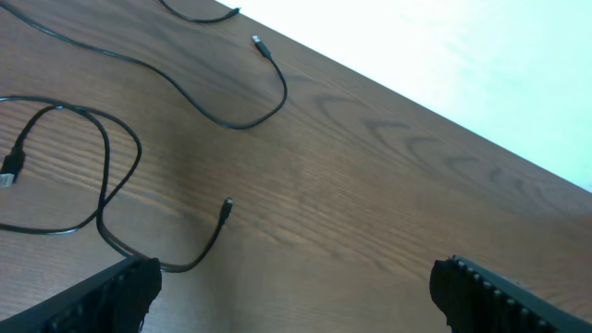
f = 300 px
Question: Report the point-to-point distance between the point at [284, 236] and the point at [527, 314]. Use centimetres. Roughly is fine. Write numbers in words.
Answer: Thirty-eight centimetres

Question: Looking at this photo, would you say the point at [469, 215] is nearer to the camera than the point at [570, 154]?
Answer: Yes

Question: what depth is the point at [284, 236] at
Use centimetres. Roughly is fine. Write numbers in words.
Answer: Forty-three centimetres

